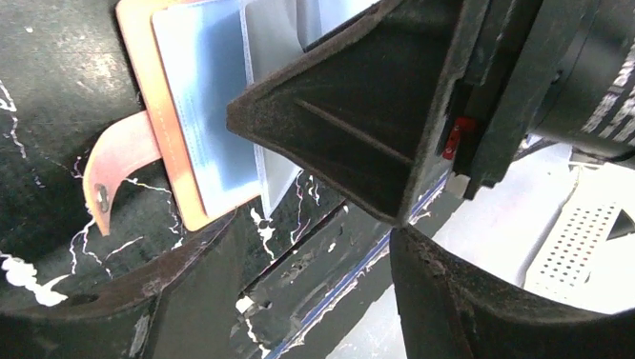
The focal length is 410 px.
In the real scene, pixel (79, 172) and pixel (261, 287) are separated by 13cm, point to point.
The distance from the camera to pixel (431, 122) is 11cm.
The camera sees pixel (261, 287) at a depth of 25cm.
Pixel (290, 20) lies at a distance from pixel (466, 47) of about 12cm.
